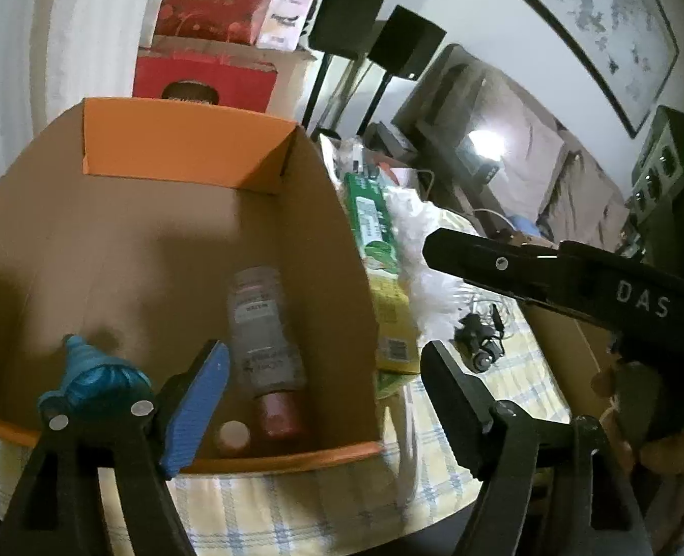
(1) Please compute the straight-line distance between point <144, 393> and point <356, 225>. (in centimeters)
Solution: 21.6 centimeters.
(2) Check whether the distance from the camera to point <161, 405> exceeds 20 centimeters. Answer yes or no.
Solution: No.
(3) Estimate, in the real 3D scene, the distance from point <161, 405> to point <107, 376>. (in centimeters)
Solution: 8.9 centimeters.
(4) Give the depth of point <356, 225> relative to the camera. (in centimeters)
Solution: 28.0 centimeters.
